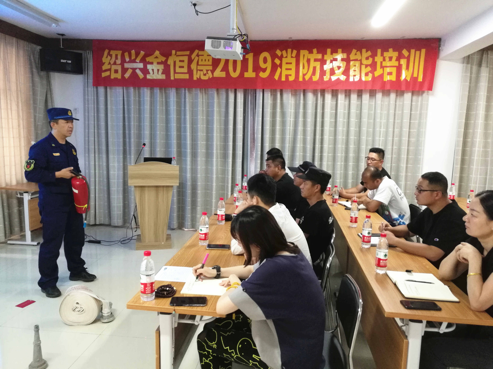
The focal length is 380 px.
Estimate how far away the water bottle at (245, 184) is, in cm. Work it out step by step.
Opposite edges: (244, 174), (244, 192)
True span: about 24.1 cm
Span in the image = 192 - 174 = 18 px
Distance = focal length * true span / span in the image = 380 * 24.1 / 18 = 508.8 cm
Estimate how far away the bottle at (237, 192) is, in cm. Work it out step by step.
Opposite edges: (238, 184), (233, 202)
True span: about 21.2 cm
Span in the image = sqrt((238 - 233)^2 + (202 - 184)^2) = 19 px
Distance = focal length * true span / span in the image = 380 * 21.2 / 19 = 424.0 cm
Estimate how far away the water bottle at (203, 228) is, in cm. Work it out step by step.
Opposite edges: (203, 211), (203, 245)
True span: about 23.8 cm
Span in the image = 245 - 211 = 34 px
Distance = focal length * true span / span in the image = 380 * 23.8 / 34 = 266.0 cm
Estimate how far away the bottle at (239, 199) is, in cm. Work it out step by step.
Opposite edges: (240, 190), (237, 208)
True span: about 17.8 cm
Span in the image = sqrt((240 - 237)^2 + (208 - 190)^2) = 18 px
Distance = focal length * true span / span in the image = 380 * 17.8 / 18 = 375.8 cm
